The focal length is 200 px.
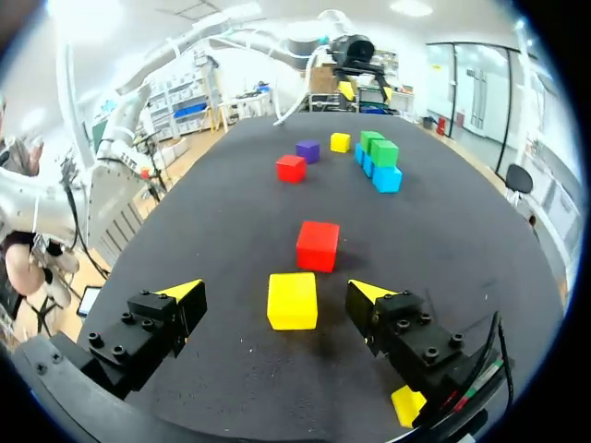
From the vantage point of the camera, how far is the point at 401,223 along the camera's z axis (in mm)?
190

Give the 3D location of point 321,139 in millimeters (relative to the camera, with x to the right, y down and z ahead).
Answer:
(90, -172, 419)

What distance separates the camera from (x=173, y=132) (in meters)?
3.659

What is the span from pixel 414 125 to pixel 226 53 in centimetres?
443.5

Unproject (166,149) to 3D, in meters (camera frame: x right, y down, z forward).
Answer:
(-1.869, -1.061, 2.626)

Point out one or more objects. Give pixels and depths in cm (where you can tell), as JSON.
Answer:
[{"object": "outer yellow cube", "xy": [410, 404]}, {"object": "centred yellow cube", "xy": [291, 301], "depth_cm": 10.8}]

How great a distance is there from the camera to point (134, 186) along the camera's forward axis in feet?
1.500

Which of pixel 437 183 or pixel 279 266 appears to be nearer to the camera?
pixel 279 266

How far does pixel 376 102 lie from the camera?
3453mm

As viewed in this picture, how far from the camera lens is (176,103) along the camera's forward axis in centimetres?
368.4

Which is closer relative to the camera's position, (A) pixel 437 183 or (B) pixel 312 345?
(B) pixel 312 345

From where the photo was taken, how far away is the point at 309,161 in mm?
317

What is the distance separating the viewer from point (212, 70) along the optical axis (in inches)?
129.57

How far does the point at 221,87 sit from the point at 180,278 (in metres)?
4.692

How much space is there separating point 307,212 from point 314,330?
0.436ft

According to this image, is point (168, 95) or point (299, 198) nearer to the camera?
point (299, 198)

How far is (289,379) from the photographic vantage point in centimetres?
9.1

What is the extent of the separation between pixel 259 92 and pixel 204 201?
2.819m
